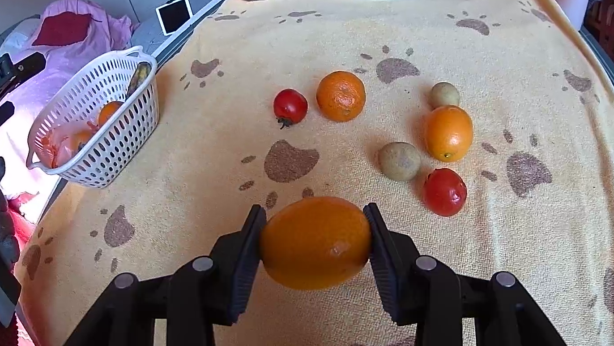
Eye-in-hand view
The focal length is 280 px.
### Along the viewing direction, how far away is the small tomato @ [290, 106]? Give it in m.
0.222 meters

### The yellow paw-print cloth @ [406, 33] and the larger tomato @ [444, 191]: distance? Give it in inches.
8.5 inches

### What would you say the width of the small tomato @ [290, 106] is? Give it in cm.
2.8 centimeters

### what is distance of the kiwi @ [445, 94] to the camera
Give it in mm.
201 millimeters

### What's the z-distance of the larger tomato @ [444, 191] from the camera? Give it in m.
0.149 meters

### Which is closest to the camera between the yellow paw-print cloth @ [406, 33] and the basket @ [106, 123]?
The basket

